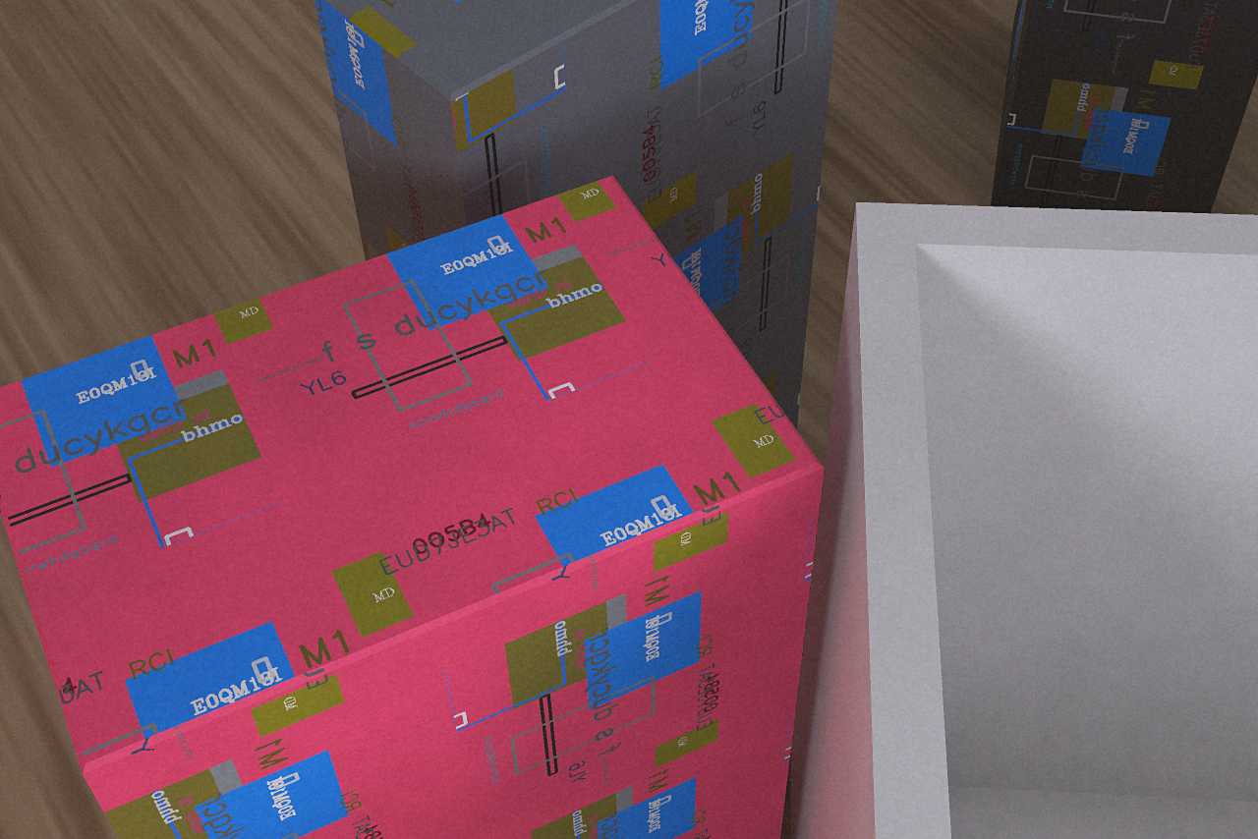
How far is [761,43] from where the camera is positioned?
32.1cm

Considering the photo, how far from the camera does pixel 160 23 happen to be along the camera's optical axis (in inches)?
21.99

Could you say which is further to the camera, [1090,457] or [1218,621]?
[1218,621]

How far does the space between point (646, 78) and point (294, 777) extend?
0.143 meters

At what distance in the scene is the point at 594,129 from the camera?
30.2 cm

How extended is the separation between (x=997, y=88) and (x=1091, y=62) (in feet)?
0.276

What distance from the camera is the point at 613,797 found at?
0.899ft

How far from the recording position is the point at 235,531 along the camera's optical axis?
225 mm

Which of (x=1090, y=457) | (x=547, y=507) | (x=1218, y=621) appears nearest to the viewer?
(x=547, y=507)

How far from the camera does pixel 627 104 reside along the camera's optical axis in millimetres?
304

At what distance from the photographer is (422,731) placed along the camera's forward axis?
0.232m

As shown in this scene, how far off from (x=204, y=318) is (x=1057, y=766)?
0.213 metres

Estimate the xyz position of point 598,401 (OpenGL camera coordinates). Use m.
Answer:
(-0.004, 0.003, -0.238)

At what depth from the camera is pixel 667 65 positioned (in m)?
0.305

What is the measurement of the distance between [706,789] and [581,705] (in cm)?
5.0

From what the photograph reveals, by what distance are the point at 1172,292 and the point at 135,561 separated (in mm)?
154

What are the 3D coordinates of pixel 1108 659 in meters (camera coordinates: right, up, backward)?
(0.094, -0.047, -0.330)

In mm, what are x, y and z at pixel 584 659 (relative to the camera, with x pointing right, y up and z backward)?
(-6, -34, -238)

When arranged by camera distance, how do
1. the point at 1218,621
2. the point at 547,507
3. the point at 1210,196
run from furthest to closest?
the point at 1210,196 → the point at 1218,621 → the point at 547,507

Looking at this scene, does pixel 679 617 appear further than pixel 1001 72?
No

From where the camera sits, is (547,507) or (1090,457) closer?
(547,507)

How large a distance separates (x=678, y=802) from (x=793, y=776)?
3.41 inches

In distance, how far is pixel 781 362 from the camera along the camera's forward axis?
404mm
